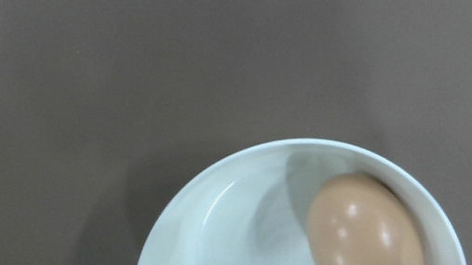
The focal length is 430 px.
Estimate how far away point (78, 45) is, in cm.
19.0
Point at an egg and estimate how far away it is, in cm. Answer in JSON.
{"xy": [366, 246], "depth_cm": 16.1}
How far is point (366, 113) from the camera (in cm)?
19.7
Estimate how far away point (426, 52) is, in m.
0.198
